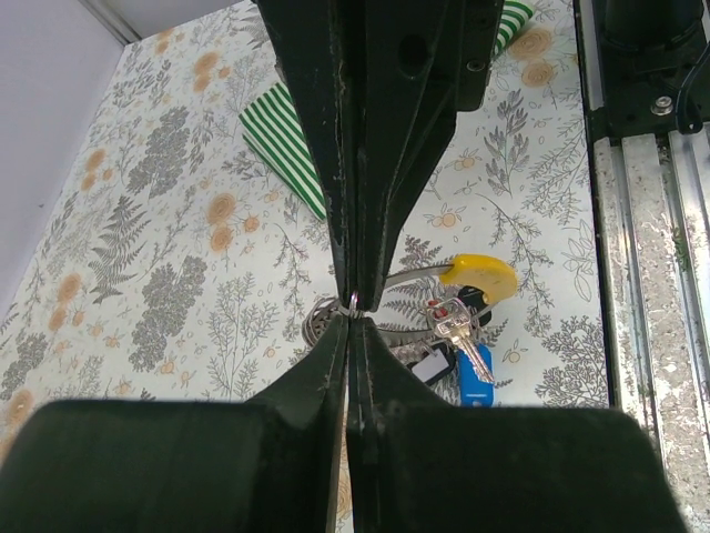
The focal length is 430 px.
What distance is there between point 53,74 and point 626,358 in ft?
2.806

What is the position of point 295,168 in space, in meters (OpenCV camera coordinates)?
(-0.063, -0.105, 0.436)

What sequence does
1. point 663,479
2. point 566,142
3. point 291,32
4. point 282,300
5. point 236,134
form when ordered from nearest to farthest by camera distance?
1. point 663,479
2. point 291,32
3. point 566,142
4. point 282,300
5. point 236,134

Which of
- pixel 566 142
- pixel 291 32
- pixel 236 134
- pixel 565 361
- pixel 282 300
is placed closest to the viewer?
pixel 291 32

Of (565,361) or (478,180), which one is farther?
(478,180)

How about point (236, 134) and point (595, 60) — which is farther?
point (236, 134)

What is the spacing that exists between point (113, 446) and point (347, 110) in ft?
0.322

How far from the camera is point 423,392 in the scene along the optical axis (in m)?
0.082

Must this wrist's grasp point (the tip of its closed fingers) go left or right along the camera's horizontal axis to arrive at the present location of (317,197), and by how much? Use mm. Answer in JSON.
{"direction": "left", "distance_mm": 34}

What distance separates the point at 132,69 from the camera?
71.5 cm

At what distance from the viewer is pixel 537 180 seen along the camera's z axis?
0.346 m

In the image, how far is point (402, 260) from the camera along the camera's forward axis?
14.43 inches

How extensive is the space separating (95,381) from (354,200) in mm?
454

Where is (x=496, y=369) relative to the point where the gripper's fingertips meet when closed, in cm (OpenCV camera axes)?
(10.1, 4.9, 15.3)

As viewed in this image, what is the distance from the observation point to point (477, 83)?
0.145 metres

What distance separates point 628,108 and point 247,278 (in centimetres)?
35.8

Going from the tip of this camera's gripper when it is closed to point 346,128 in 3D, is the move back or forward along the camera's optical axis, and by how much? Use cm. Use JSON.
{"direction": "back", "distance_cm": 3.5}

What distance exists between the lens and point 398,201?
15.4cm

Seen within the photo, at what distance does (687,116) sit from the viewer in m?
0.309

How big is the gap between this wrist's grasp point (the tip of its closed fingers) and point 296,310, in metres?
0.246

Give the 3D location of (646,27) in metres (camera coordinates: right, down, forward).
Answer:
(0.218, -0.185, 0.322)

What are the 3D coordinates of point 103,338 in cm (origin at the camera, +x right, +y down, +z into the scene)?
(-28.5, 7.4, 48.0)

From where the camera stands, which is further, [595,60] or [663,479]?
[595,60]

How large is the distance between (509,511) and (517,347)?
11.59 inches

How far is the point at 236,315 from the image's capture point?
41.4cm

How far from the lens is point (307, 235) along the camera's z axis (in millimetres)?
418

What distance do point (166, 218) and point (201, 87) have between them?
0.706ft
